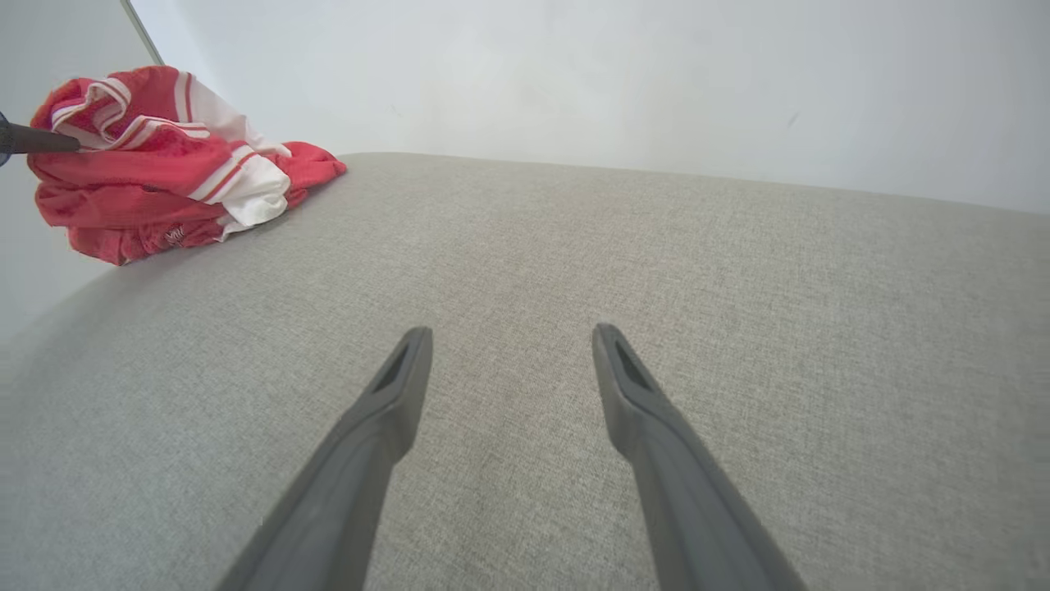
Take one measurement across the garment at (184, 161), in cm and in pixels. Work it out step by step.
Actual size ≈ 16.3 cm
Endpoints: (162, 66), (204, 243)
Size in pixels = √((204 - 162)² + (243 - 66)²) = 182 px
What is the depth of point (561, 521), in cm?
13.9
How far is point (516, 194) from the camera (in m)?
0.32
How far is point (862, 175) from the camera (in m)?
0.41
